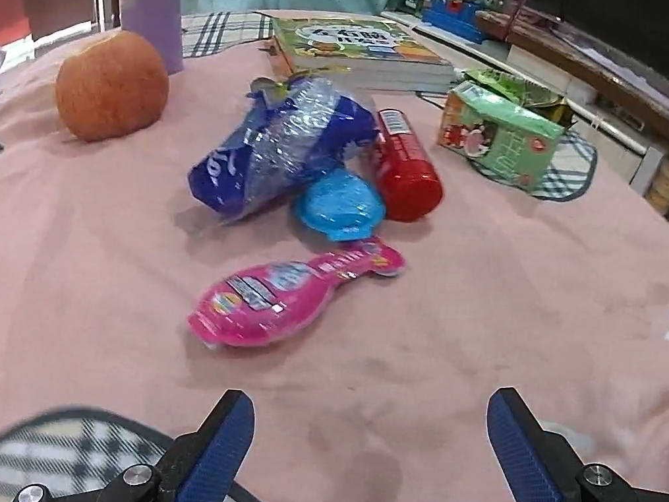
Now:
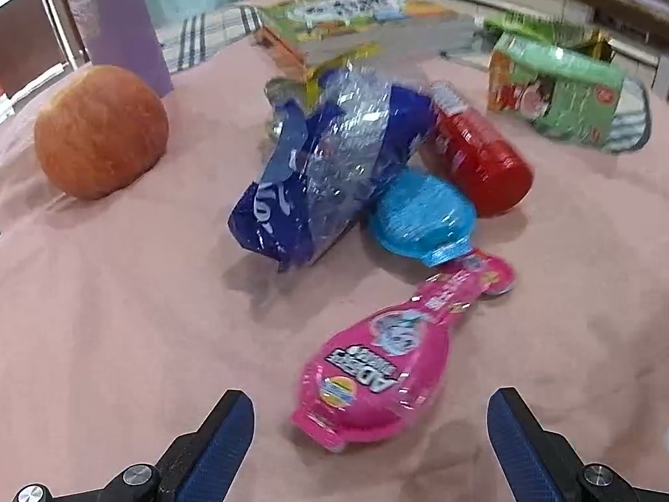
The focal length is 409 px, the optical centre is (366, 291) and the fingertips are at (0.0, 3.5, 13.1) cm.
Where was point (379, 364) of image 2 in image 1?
[262, 292]
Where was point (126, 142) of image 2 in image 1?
[129, 100]
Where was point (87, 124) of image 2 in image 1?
[102, 77]
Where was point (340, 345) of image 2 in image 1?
[239, 275]
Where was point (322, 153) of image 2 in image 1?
[270, 135]
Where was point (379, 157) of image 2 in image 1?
[313, 148]
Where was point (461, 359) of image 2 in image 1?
[336, 314]
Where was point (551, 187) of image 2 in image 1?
[464, 210]
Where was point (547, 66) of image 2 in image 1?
[493, 112]
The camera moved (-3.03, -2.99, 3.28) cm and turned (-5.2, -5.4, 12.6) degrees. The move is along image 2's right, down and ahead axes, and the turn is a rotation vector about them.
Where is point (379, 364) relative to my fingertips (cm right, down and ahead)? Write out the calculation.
Same point in image 1: (262, 292)
Lens distortion: small
Without the rotation = (262, 292) rotated by (5.2, 5.4, -12.6) degrees = (300, 274)
Disparity in y = 274 - 364 = -90 px
Pixels from centre = 274 - 291 = -17 px
Depth = (focal length × move down - pixels from centre × move ahead) / disparity = (409 × (-2.99) - (-17) × 3.28) / (-90) = (-1222.91 - (-55.76)) / (-90) = -1167.15 / (-90) = 13.0 cm
Right of the camera = (x - centre x) × depth / focal length = (379 - 366) × 13.0 / 409 = 0.4 cm
Down from the camera = (y - centre y) × depth / focal length = (364 - 291) × 13.0 / 409 = 2.3 cm
From the fingertips = (right, down, depth) - fingertips = (0.4, 2.3, 13.0) - (0.0, 3.5, 13.1) = (0.4, -1.2, -0.1) cm
If I closed now, would that point be between the fingertips? maybe
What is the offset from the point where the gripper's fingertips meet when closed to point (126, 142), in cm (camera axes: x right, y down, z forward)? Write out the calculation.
Same point in image 1: (129, 100)
Lens distortion: too large to triangulate
Estimated depth ≈ 20.4 cm
Right of the camera ≈ -14.6 cm
Down from the camera ≈ -9.0 cm
From the fingertips = (right, down, depth) - fingertips = (-14.6, -9.0, 20.4) - (0.0, 3.5, 13.1) = (-14.6, -12.5, 7.3) cm
If I closed now, would that point be between the fingertips? no
